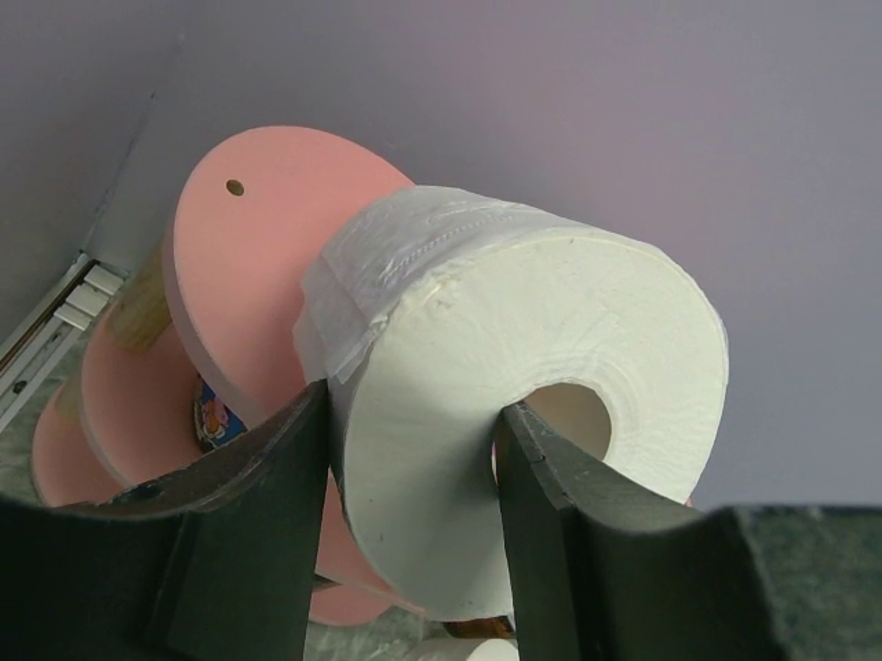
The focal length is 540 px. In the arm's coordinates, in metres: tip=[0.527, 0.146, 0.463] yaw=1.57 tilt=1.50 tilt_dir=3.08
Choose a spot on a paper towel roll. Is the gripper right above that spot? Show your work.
Paper towel roll: pixel (458, 303)
Where the gripper would land: (417, 397)
Gap right in the image ≈ -0.019 m (as if seen from straight overhead; perspective puts the point's pixel right of the landing spot)
Gap up in the image ≈ 0.002 m
Image right, in the arm's axes = (cos(yaw), sin(yaw)) = (cos(1.57), sin(1.57)) = (0.001, 1.000)
Image up, in the arm's axes = (-sin(yaw), cos(yaw)) = (-1.000, 0.001)
Move = gap right · image right + gap up · image up = -0.019 · (0.001, 1.000) + 0.002 · (-1.000, 0.001) = (-0.002, -0.019) m
Goal = tip + move = (0.527, 0.146) + (-0.002, -0.019) = (0.525, 0.127) m
Length of the move = √((-0.002)² + (-0.019)²) = 0.019 m
Lined up (within 0.02 m)? 0.019 < 0.02, so yes
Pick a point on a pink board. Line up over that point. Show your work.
Pink board: pixel (135, 393)
Where the gripper would land: (417, 397)
Gap right in the image ≈ -0.030 m
Gap up in the image ≈ 0.085 m
Image right, in the arm's axes = (cos(yaw), sin(yaw)) = (cos(1.57), sin(1.57)) = (0.001, 1.000)
Image up, in the arm's axes = (-sin(yaw), cos(yaw)) = (-1.000, 0.001)
Move = gap right · image right + gap up · image up = -0.030 · (0.001, 1.000) + 0.085 · (-1.000, 0.001) = (-0.085, -0.030) m
Goal = tip + move = (0.527, 0.146) + (-0.085, -0.030) = (0.442, 0.116) m
Length of the move = √((-0.085)² + (-0.030)²) = 0.090 m
Lined up already (within 0.02 m)? 0.090 ≥ 0.02, so no
